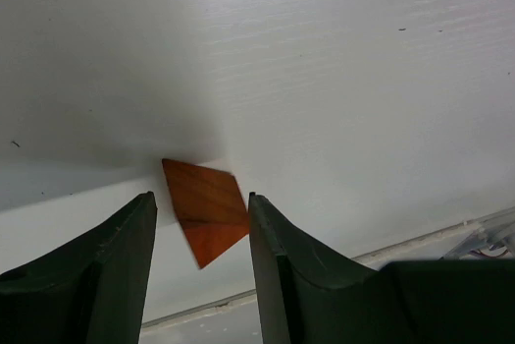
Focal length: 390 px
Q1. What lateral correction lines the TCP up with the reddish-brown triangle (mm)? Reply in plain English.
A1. The horizontal offset in the image from the tool tip to the reddish-brown triangle is 3 mm right.

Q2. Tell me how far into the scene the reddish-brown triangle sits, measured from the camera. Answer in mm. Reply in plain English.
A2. The camera depth at the reddish-brown triangle is 148 mm.

